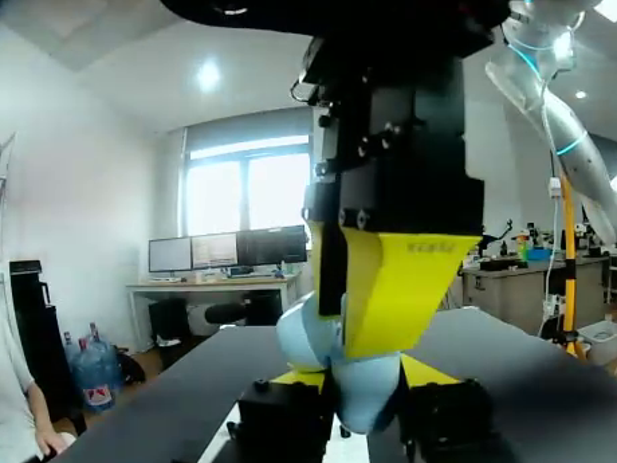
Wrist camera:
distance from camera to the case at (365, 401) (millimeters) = 78
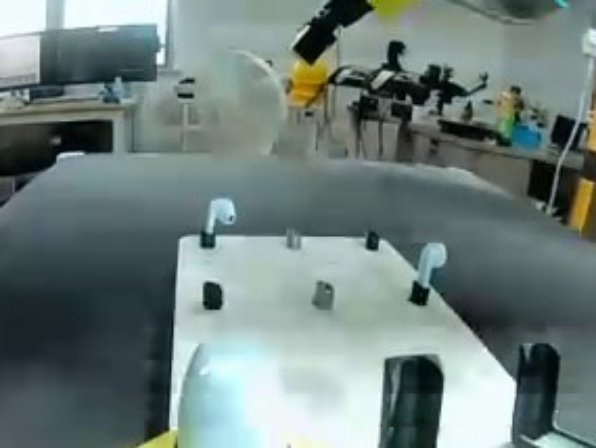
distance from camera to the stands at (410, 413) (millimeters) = 126
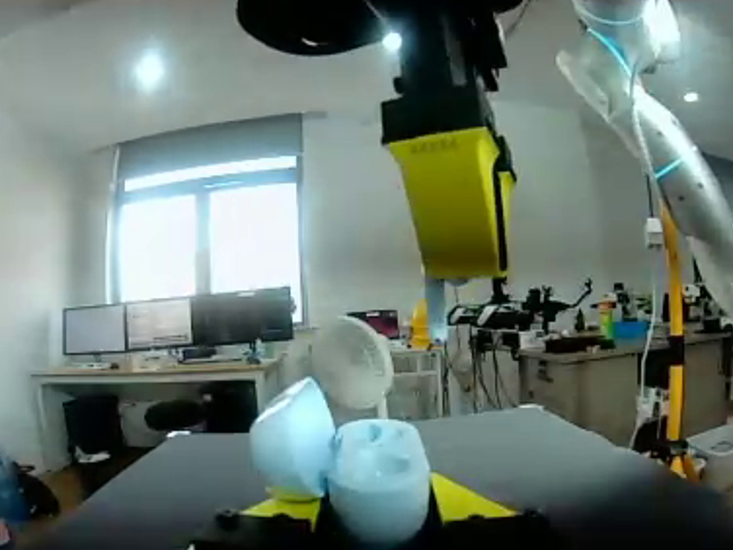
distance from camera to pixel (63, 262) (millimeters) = 2480
